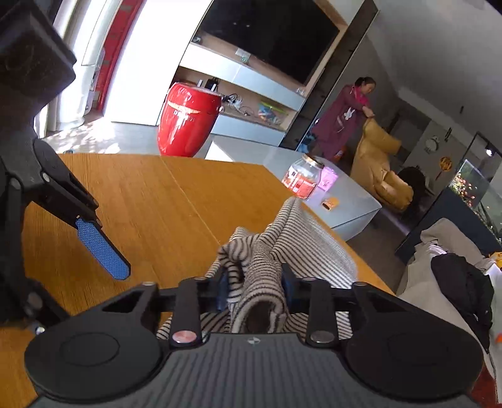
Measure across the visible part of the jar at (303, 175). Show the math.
Physical span: about 11.7 cm
Opposite edges: (290, 165), (316, 185)
Span in the image = sqrt((316 - 290)^2 + (185 - 165)^2) = 33 px
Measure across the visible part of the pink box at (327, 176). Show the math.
Physical span: about 10.3 cm
Opposite edges: (320, 188), (332, 169)
Span in the image = sqrt((332 - 320)^2 + (188 - 169)^2) = 22 px
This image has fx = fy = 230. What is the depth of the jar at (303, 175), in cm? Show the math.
Depth = focal length * physical span / span in the image = 230 * 11.7 / 33 = 81.5 cm
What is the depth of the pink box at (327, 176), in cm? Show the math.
Depth = focal length * physical span / span in the image = 230 * 10.3 / 22 = 107.7 cm
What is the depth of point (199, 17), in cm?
128.0
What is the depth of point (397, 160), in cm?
504.9
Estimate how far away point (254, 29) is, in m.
1.712
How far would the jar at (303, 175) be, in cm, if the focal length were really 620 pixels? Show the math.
Depth = focal length * physical span / span in the image = 620 * 11.7 / 33 = 219.8 cm
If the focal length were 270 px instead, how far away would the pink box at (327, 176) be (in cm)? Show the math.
Depth = focal length * physical span / span in the image = 270 * 10.3 / 22 = 126.4 cm
